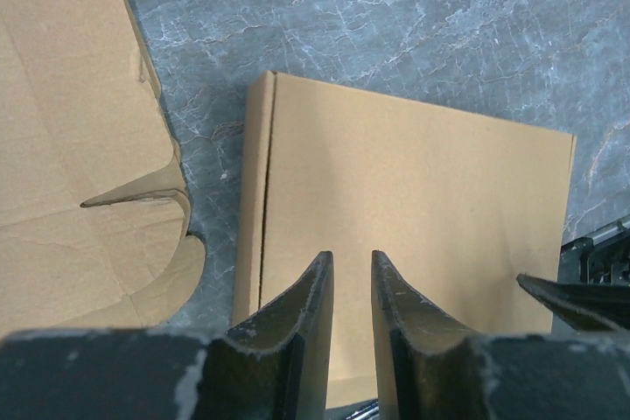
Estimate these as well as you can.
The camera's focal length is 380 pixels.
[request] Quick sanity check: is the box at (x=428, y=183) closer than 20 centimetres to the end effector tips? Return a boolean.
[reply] True
